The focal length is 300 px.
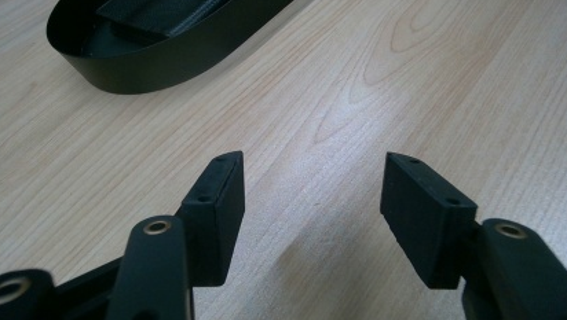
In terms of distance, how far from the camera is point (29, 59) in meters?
0.252

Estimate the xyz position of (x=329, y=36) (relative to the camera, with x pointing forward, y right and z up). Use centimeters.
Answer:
(19.2, 3.0, 8.0)

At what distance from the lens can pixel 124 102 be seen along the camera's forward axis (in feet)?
0.647

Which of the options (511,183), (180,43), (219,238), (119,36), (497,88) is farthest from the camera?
(119,36)

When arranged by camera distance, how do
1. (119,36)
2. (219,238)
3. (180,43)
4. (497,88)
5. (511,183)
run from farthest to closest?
1. (119,36)
2. (180,43)
3. (497,88)
4. (511,183)
5. (219,238)

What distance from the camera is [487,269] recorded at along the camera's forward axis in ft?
0.194

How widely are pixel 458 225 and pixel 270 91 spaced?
0.131 meters

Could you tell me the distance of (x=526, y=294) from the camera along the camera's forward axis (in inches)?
1.91

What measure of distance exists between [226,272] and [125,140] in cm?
13.2

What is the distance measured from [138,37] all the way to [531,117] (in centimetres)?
24.3

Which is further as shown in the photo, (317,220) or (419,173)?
(317,220)

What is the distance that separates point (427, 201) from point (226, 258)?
5.4 centimetres

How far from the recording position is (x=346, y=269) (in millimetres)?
116

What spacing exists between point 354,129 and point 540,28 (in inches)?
4.66

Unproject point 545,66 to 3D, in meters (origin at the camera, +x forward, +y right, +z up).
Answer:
(0.146, 0.130, 0.046)

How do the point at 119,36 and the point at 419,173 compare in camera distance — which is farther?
the point at 119,36

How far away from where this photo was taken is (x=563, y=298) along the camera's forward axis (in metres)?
0.048

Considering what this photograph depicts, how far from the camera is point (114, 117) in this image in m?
0.191

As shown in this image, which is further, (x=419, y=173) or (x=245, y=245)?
(x=245, y=245)

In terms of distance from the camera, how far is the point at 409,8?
0.191 meters

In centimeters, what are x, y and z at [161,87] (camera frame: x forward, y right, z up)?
(19.5, -8.0, 4.8)

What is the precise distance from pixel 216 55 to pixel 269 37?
0.038 meters

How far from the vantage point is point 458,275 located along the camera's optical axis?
7.3 cm
